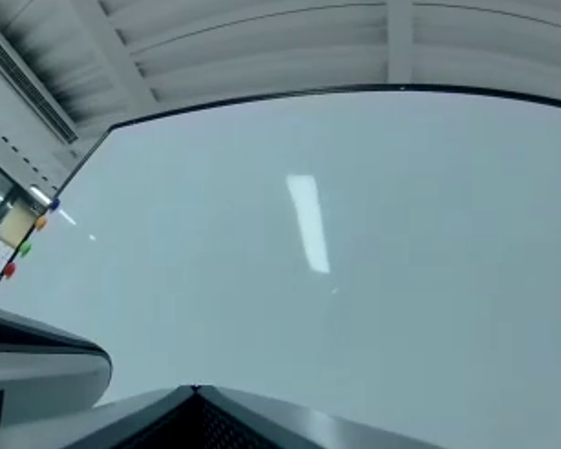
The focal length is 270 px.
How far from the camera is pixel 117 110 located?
208.1cm

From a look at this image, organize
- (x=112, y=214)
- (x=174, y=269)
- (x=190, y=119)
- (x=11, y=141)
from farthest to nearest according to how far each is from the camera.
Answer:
(x=11, y=141) → (x=190, y=119) → (x=112, y=214) → (x=174, y=269)

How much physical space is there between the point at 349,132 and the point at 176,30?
1.68 meters

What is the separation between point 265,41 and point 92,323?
166.5cm

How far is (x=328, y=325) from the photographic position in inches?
8.60

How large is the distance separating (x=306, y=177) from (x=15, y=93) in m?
2.77

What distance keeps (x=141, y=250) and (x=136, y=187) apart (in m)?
0.14

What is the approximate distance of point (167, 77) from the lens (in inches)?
69.02

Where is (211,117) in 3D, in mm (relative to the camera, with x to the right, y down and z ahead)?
(-115, -192, 472)

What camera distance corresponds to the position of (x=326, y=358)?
202mm

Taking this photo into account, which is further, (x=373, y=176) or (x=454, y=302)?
(x=373, y=176)

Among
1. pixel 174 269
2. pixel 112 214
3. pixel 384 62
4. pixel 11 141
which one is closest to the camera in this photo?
pixel 174 269

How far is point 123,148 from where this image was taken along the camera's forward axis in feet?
1.64

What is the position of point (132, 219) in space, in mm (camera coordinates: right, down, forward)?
(-203, -10, 351)

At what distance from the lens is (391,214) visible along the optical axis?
27.1 centimetres

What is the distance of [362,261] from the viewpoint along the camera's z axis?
9.75 inches

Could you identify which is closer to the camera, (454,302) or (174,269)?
(454,302)

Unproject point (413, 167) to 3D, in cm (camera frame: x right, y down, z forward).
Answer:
(14.4, -6.2, 30.3)

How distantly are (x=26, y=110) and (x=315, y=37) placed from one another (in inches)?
94.42

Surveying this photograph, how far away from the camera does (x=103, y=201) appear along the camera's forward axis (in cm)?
40.1

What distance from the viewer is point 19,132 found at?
2534 millimetres

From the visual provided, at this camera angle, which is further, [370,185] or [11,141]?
[11,141]

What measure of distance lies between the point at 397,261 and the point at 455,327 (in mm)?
70
